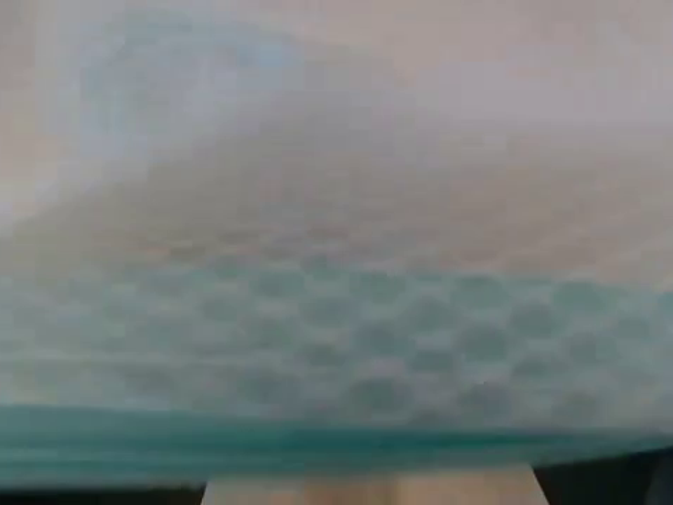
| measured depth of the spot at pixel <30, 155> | 13 cm |
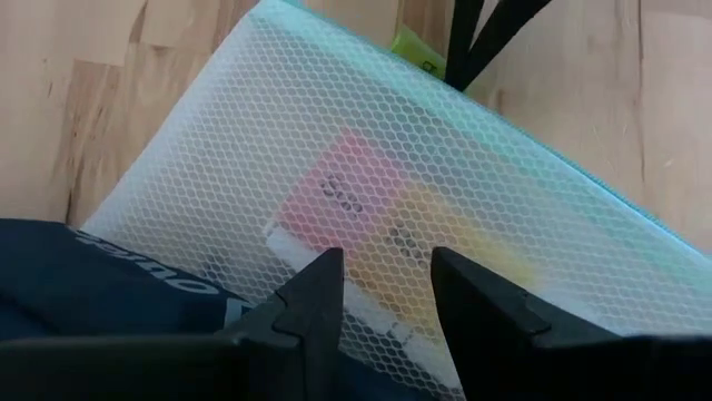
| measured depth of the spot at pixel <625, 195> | 18 cm |
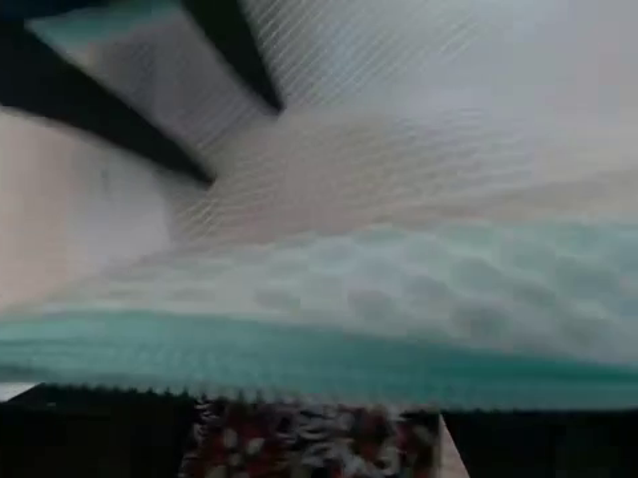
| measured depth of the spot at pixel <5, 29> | 9 cm |
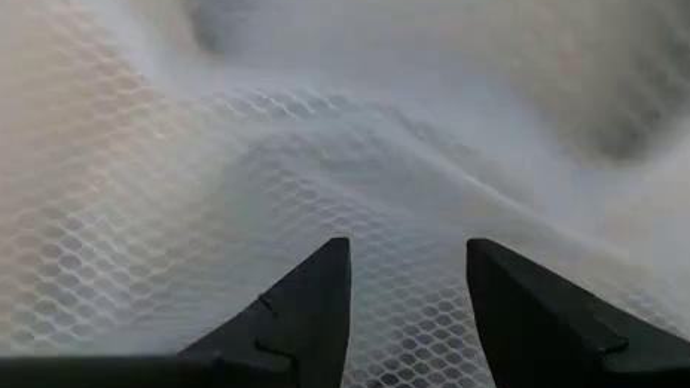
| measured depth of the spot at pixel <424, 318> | 12 cm |
